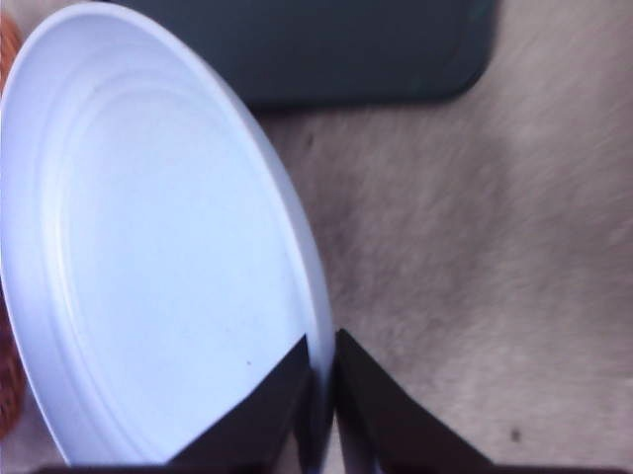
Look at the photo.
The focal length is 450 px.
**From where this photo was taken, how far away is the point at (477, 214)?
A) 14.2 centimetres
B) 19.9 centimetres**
B

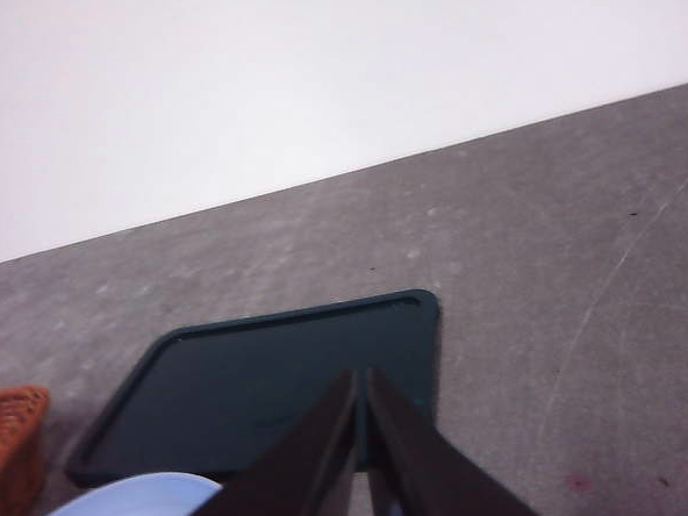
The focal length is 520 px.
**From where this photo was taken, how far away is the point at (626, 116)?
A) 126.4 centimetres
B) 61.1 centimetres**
B

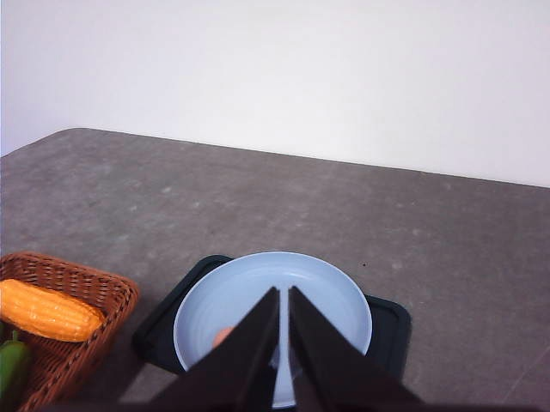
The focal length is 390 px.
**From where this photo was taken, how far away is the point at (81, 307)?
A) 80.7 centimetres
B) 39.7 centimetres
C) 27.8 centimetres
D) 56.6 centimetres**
B

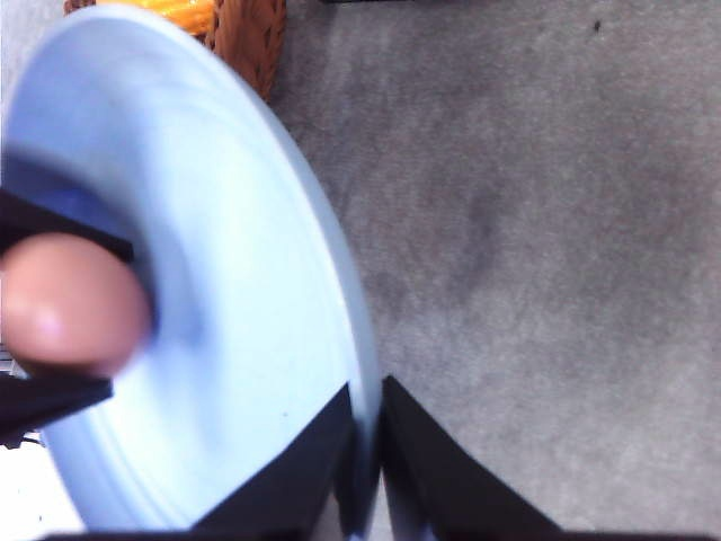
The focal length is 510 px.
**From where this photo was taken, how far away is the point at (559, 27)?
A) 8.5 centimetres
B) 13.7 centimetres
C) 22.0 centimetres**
C

